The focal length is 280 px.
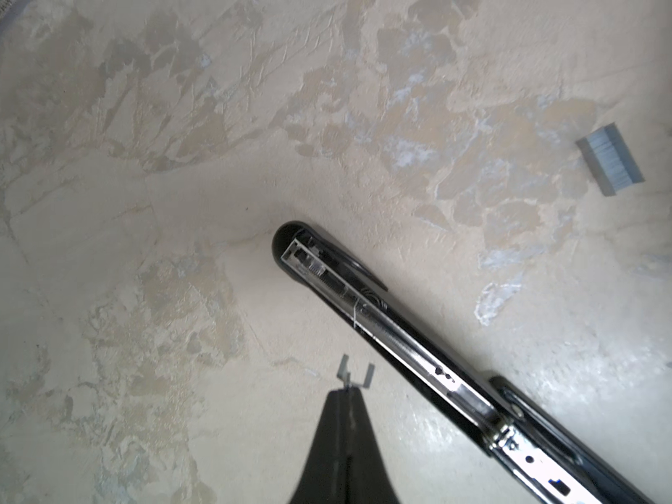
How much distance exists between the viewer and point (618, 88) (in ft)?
0.427

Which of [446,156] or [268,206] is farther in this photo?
[268,206]

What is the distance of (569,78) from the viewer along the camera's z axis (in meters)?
0.135

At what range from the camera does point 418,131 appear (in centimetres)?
15.5

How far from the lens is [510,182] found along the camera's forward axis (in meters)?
0.145

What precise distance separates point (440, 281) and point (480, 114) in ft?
0.285

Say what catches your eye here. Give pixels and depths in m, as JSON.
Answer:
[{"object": "black stapler", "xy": [392, 322], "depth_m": 0.142}]

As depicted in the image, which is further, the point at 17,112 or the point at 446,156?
the point at 17,112

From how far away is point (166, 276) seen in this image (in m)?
0.208

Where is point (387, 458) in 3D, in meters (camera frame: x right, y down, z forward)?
(0.032, 0.119, 0.177)

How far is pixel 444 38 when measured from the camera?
14.7 cm

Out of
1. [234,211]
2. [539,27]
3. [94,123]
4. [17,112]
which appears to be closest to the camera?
[539,27]

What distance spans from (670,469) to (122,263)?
1.147 feet

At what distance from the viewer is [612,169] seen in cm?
13.1

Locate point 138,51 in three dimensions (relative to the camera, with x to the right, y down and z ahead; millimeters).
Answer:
(-138, -132, 198)

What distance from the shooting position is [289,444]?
0.194 metres

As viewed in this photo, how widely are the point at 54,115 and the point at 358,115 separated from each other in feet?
0.795

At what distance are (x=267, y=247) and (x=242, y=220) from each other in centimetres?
2.4
